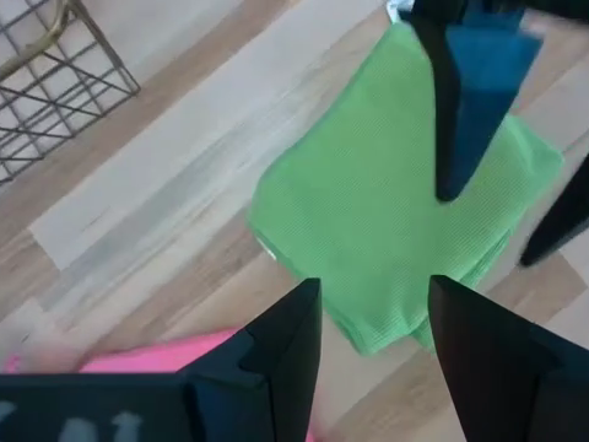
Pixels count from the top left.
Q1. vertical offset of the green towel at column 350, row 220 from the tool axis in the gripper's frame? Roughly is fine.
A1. 0.04 m down

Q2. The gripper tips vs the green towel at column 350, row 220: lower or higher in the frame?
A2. lower

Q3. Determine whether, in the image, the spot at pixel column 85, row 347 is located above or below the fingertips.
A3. below

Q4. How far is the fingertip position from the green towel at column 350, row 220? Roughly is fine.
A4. about 0.19 m

